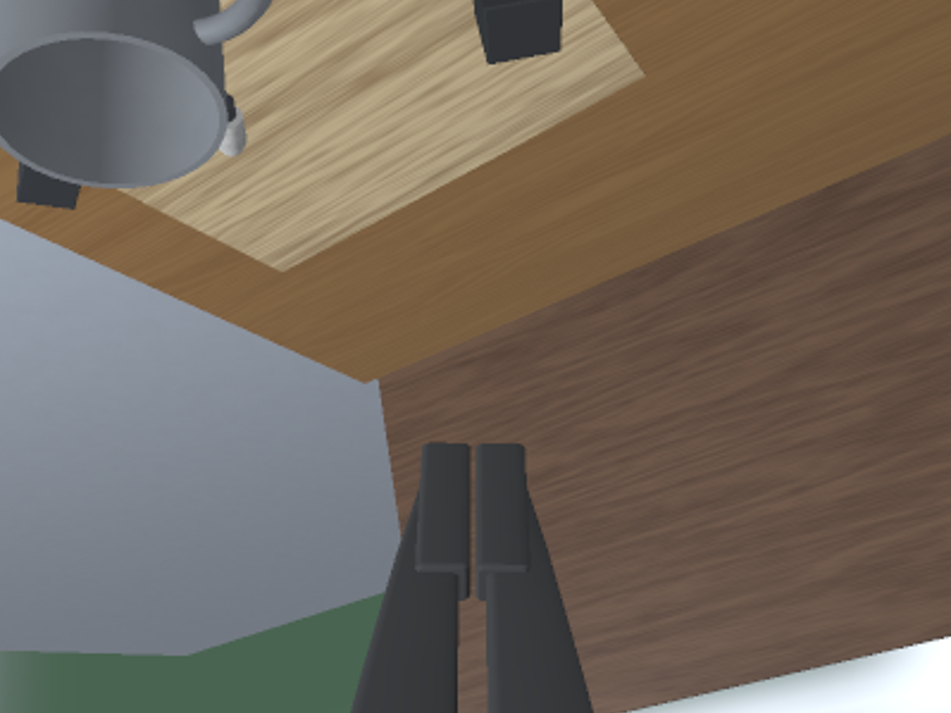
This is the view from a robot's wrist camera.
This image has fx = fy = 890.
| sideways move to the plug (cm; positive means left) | +13 |
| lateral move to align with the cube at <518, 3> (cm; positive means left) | -2 |
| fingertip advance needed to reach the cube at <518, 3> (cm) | 31 |
